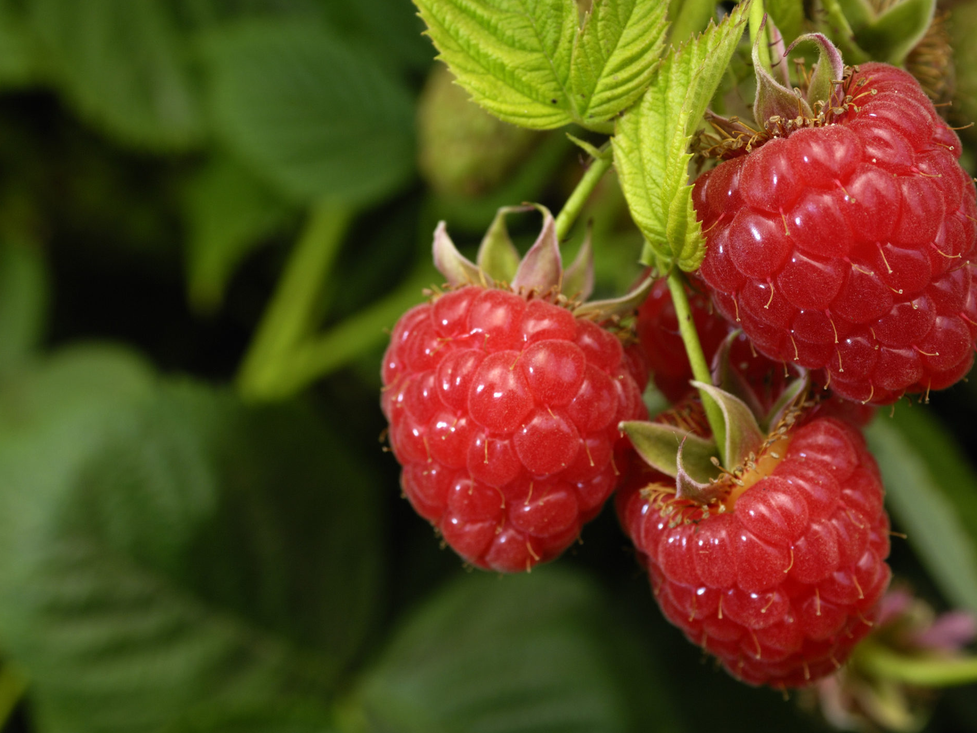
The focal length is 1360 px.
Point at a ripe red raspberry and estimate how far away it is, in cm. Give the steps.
Location: (852, 243)
Opposite edges: (821, 127), (898, 397)
Size in the image = sqrt((898 - 821)^2 + (397 - 127)^2) = 281 px
True size ≈ 1.7 cm
Distance = focal length * true size / size in the image = 1360 * 1.7 / 281 = 8.2 cm
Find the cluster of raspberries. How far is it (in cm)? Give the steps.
Location: (785, 307)
Opposite edges: (467, 557), (976, 206)
Size in the image = sqrt((976 - 467)^2 + (557 - 206)^2) = 618 px
True size ≈ 4.1 cm
Distance = focal length * true size / size in the image = 1360 * 4.1 / 618 = 9.0 cm
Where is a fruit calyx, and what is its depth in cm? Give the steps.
Location: (532, 267)
Opposite edges: (433, 241), (643, 299)
Size in the image = sqrt((643 - 433)^2 + (299 - 241)^2) = 218 px
True size ≈ 1.5 cm
Distance = focal length * true size / size in the image = 1360 * 1.5 / 218 = 9.4 cm
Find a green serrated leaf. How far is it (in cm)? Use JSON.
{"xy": [672, 139], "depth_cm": 8.0}
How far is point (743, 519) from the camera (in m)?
0.090
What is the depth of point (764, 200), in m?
0.084
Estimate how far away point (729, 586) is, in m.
0.091
